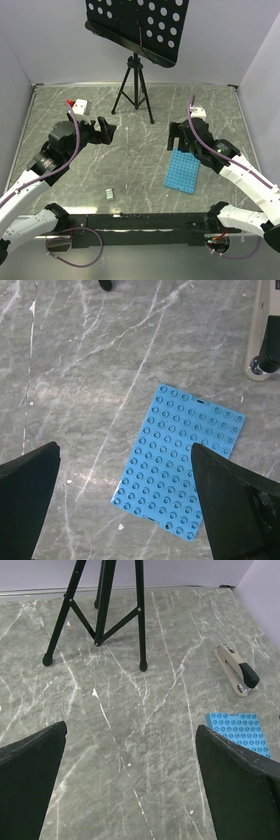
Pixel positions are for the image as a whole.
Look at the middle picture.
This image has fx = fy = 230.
Where is the stapler at x=268, y=332 left-right relative to the gripper fingers, and how far?
[A] 0.169 metres left
[B] 0.169 metres right
B
How far should the end effector advance along its axis to be level with the stapler at x=268, y=332?
[A] 0.333 metres
[B] 1.190 metres
[C] 0.176 metres
[D] 0.630 metres
C
Forward distance along the approach axis, fingertips to the blue tray at x=178, y=473?
[A] 0.066 metres
[B] 0.040 metres
A
Is the blue tray at x=178, y=473 left or right of the gripper, and by how much?
[A] 0.069 metres left
[B] 0.069 metres right
B
